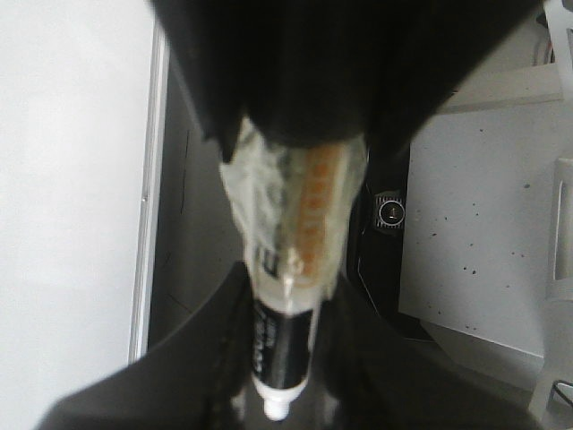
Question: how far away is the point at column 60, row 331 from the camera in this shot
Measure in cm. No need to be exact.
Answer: Its depth is about 33 centimeters.

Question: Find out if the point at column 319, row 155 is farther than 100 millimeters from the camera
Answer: no

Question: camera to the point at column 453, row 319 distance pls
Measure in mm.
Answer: Approximately 657 millimeters.

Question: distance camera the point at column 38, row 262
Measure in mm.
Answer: It's about 310 millimeters away.

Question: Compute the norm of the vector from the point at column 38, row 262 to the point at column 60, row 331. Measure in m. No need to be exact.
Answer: Close to 0.06 meters.

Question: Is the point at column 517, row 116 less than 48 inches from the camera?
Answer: yes

